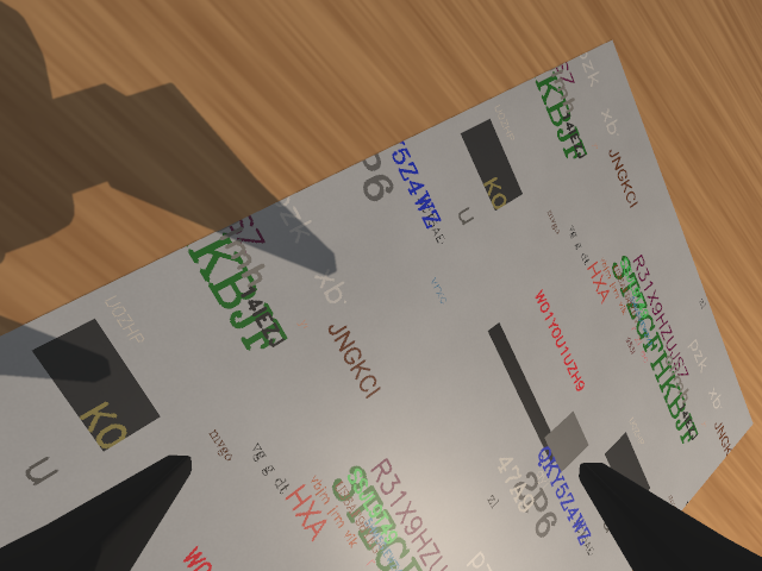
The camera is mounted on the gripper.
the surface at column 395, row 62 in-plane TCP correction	right by 0.1 inches and up by 4.2 inches
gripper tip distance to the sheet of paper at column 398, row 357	2.2 inches
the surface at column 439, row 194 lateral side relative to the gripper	right
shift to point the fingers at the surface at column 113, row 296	left by 2.9 inches and up by 1.3 inches
